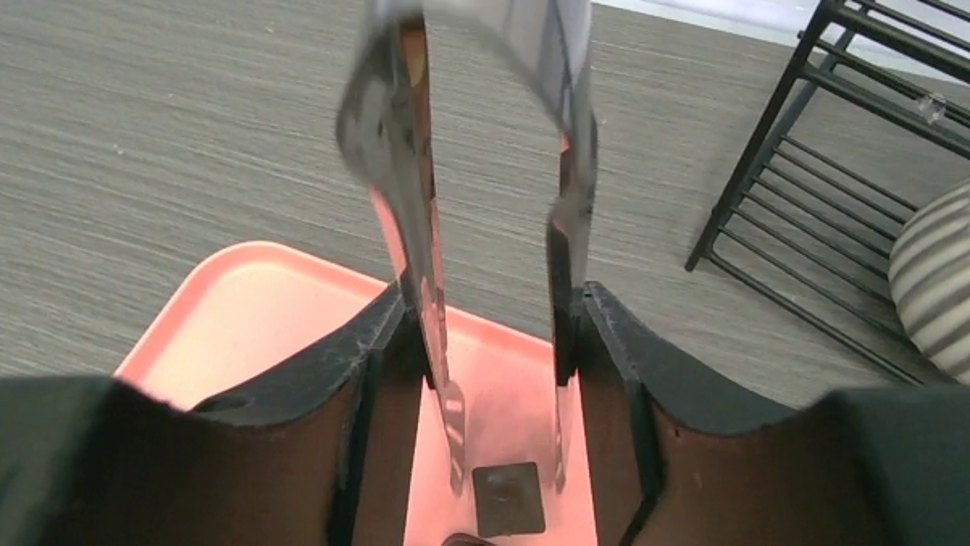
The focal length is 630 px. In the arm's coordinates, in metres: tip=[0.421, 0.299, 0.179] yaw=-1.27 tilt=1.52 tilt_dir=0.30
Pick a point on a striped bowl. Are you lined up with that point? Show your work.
Striped bowl: pixel (956, 270)
Going straight down, the gripper lands at: (501, 467)
Error right in the image ≈ 0.182 m
Error up in the image ≈ 0.062 m
Image right, in the arm's axes = (cos(yaw), sin(yaw)) = (cos(-1.27), sin(-1.27)) = (0.296, -0.955)
Image up, in the arm's axes = (-sin(yaw), cos(yaw)) = (0.955, 0.296)
Move = error right × image right + error up × image up = 0.182 × (0.296, -0.955) + 0.062 × (0.955, 0.296) = (0.113, -0.155) m
Goal = tip + move = (0.421, 0.299) + (0.113, -0.155) = (0.534, 0.144) m
Length of the move = √(0.113² + (-0.155)²) = 0.192 m
Lined up (within 0.02 m)? 0.192 ≥ 0.02, so no
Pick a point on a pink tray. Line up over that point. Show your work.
Pink tray: pixel (257, 302)
Going straight down, the gripper lands at: (501, 467)
Error right in the image ≈ -0.123 m
Error up in the image ≈ 0.081 m
Image right, in the arm's axes = (cos(yaw), sin(yaw)) = (cos(-1.27), sin(-1.27)) = (0.296, -0.955)
Image up, in the arm's axes = (-sin(yaw), cos(yaw)) = (0.955, 0.296)
Move = error right × image right + error up × image up = -0.123 × (0.296, -0.955) + 0.081 × (0.955, 0.296) = (0.041, 0.141) m
Goal = tip + move = (0.421, 0.299) + (0.041, 0.141) = (0.462, 0.440) m
Length of the move = √(0.041² + 0.141²) = 0.147 m
Lined up before the move (within 0.02 m)? 0.147 ≥ 0.02, so no
